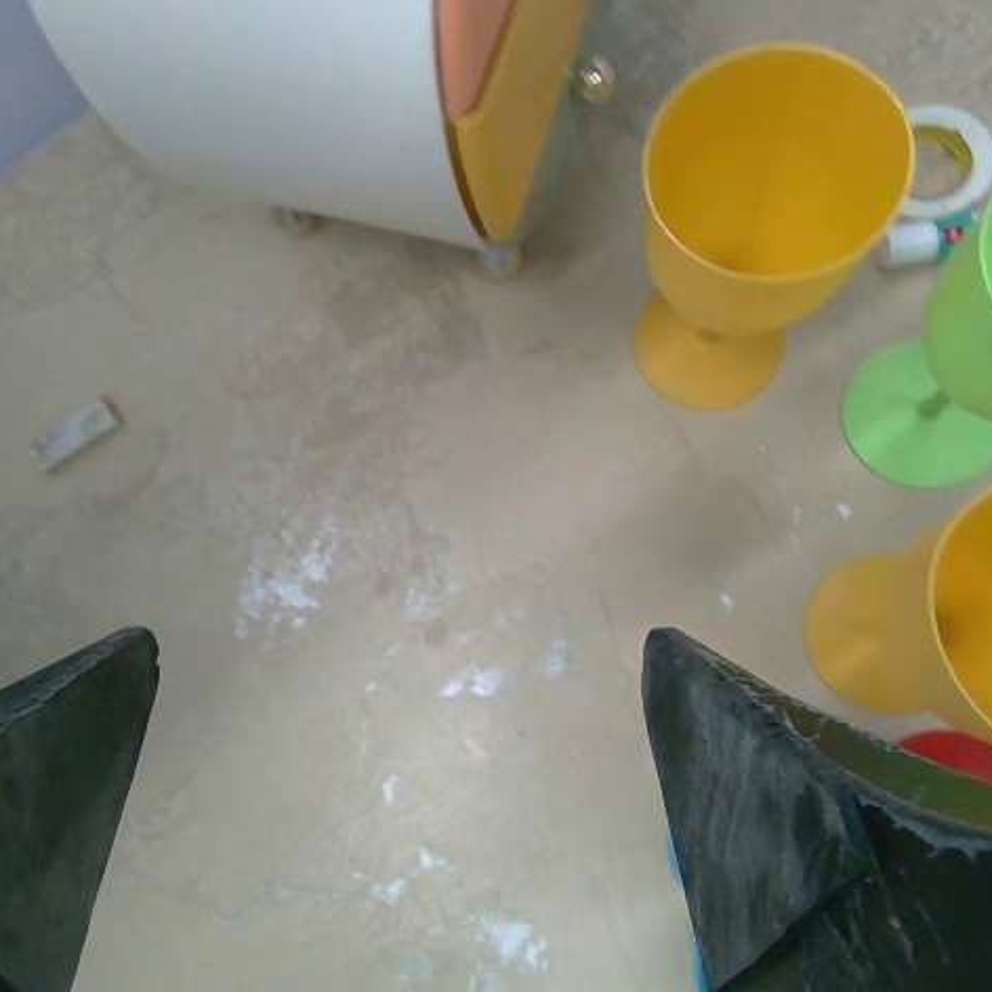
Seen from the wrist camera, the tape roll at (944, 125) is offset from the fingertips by 26 cm to the right.
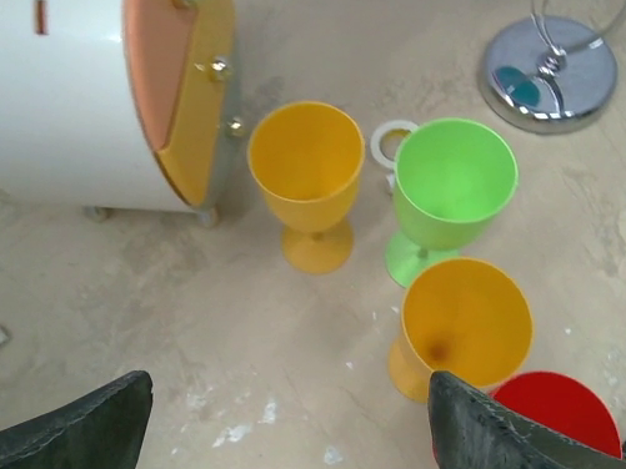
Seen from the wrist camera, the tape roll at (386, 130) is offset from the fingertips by 9 cm to the right.
